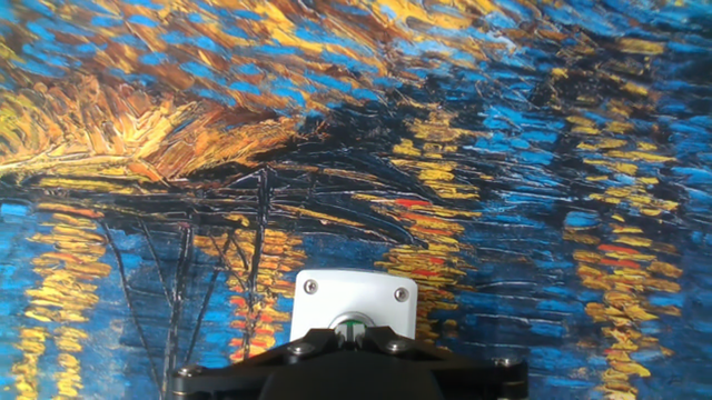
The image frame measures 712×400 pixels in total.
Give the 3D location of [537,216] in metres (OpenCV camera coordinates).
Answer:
(0.124, 0.014, 0.350)

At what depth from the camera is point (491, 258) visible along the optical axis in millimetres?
347

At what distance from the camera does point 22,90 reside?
0.374m

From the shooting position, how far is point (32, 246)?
358mm

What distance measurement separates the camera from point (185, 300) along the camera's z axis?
350 millimetres

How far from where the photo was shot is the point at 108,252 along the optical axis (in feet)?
1.169

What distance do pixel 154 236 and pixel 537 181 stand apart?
27.3 cm

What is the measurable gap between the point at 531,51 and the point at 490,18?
0.127 ft

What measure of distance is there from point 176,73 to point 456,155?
214mm

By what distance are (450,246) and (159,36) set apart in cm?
26.4

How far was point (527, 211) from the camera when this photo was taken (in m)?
0.350

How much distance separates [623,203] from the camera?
349 millimetres

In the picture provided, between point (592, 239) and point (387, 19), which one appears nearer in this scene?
point (592, 239)

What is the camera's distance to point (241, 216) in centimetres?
35.7

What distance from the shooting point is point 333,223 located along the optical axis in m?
0.354

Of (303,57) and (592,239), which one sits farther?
(303,57)

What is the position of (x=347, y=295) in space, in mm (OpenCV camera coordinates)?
(-7, 56, 282)

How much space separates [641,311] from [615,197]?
0.079 m

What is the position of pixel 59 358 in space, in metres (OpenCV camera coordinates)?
(-0.207, 0.112, 0.348)

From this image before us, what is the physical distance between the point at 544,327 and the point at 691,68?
0.213m
